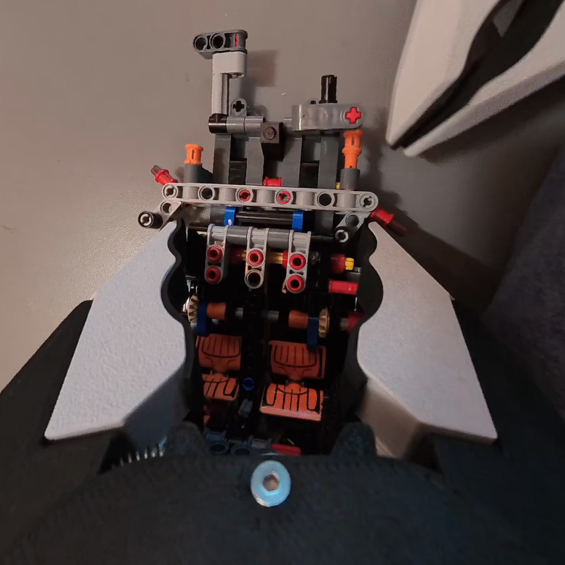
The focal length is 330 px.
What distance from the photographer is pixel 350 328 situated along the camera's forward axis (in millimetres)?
133

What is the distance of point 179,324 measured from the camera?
0.082m

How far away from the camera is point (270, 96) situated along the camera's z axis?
150 millimetres

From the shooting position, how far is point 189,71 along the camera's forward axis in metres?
0.152

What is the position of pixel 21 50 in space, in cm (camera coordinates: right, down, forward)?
(-13.7, -12.2, 15.9)

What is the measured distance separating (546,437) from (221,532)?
57mm

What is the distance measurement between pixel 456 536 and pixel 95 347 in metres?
0.074

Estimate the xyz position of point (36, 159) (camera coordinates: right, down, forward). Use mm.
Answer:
(-130, -65, 165)

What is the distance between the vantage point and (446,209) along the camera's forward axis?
0.486ft

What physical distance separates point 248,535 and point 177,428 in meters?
0.022

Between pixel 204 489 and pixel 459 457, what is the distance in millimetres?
42

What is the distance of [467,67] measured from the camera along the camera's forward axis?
84mm

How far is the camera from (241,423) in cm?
12.9

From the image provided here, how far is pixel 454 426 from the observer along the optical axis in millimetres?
64

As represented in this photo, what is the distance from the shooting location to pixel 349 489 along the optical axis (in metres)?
0.052

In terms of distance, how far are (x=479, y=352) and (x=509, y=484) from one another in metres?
0.028

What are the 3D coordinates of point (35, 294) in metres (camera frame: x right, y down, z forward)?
(-0.132, 0.005, 0.173)
